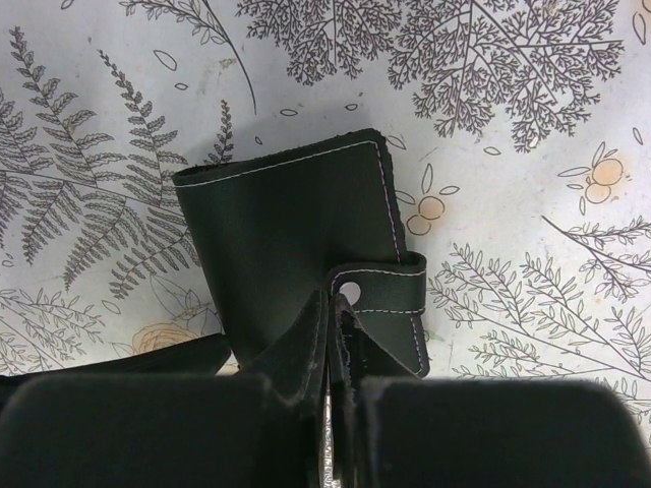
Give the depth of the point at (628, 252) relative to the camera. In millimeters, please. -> Around 162 mm.
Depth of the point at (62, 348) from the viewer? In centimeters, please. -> 20.7 cm from the camera.
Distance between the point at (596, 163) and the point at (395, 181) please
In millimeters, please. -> I get 69 mm.
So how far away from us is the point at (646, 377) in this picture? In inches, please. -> 7.3 in from the camera.
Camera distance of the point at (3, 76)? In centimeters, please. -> Its depth is about 15.3 cm.
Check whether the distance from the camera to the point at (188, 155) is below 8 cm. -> No
